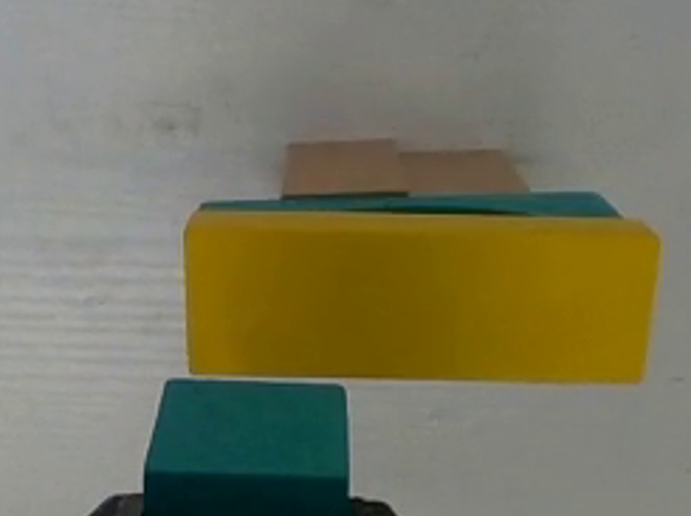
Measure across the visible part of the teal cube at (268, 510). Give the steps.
Actual size ≈ 2.5 cm
Endpoints: (146, 506), (351, 514)
Size in the image = √((351 - 146)² + (514 - 506)²) = 205 px
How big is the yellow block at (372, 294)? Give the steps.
Actual size ≈ 7.4 cm
Endpoints: (188, 290), (653, 302)
Size in the image = √((653 - 188)² + (302 - 290)²) = 465 px
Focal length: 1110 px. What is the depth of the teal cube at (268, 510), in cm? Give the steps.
Depth = focal length × actual size / size in the image = 1110 × 2.5 / 205 = 13.5 cm
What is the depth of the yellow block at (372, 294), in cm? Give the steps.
Depth = focal length × actual size / size in the image = 1110 × 7.4 / 465 = 17.7 cm
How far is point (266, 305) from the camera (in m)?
0.175
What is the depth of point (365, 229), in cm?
17.1
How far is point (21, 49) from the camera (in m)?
0.245
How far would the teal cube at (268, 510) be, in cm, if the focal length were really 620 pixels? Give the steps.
Depth = focal length × actual size / size in the image = 620 × 2.5 / 205 = 7.6 cm
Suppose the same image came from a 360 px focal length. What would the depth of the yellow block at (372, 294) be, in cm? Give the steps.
Depth = focal length × actual size / size in the image = 360 × 7.4 / 465 = 5.7 cm
